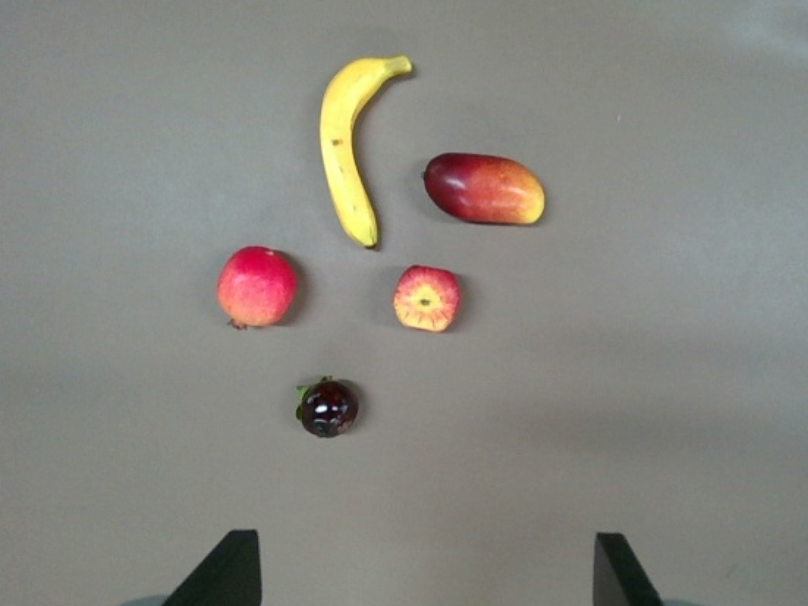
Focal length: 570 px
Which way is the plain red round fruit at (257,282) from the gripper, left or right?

Left

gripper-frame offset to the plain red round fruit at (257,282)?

18.8 cm to the left; 9.0 cm up; 39.3 cm forward

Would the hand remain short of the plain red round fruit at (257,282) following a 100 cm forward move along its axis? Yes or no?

No

